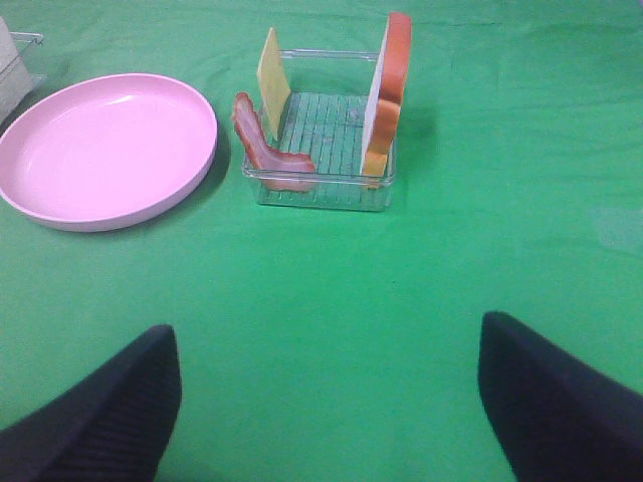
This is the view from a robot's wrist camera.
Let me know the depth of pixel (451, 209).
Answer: Looks like 460 mm.
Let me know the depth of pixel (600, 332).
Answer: Looks like 380 mm.
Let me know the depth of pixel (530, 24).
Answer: Looks like 656 mm.
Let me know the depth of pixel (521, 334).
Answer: Looks like 104 mm.
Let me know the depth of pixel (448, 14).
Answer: Looks like 675 mm.
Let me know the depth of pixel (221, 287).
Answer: Looks like 410 mm.
